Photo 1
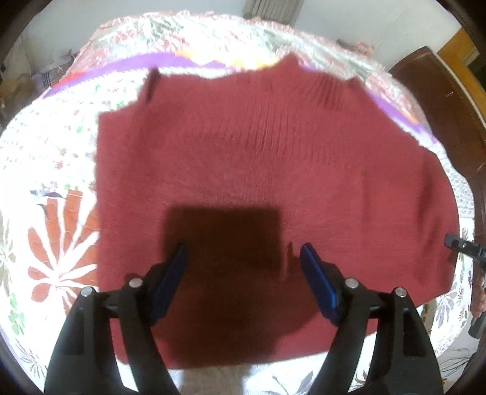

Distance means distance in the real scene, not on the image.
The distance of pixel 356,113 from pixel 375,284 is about 8.3 inches.
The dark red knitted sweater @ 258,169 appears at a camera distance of 6.4 inches.
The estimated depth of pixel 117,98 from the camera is 5.9 inches.
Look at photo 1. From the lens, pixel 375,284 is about 6.6 inches away.
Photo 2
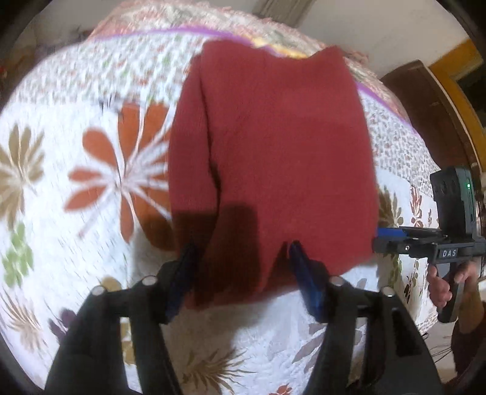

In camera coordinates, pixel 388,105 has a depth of 12.6 inches.
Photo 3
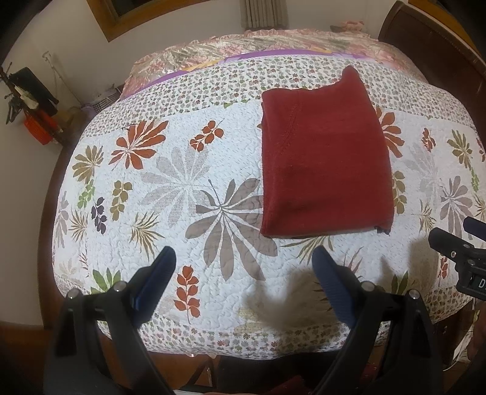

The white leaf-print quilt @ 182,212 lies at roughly 13.0 inches from the camera.
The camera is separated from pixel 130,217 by 13.4 inches.
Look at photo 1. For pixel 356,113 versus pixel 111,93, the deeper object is pixel 356,113.
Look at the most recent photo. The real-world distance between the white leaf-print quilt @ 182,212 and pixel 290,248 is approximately 7.9 inches.
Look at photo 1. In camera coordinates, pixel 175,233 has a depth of 5.6 inches.
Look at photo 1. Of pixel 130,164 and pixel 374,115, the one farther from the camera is pixel 374,115.
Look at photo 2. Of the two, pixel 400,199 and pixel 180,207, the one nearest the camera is pixel 180,207.
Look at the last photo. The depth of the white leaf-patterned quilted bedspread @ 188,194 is 13.4 inches.
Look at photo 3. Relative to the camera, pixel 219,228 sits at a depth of 12.4 inches.
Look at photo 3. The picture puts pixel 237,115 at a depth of 14.8 inches.
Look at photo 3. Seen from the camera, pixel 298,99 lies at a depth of 12.0 inches.
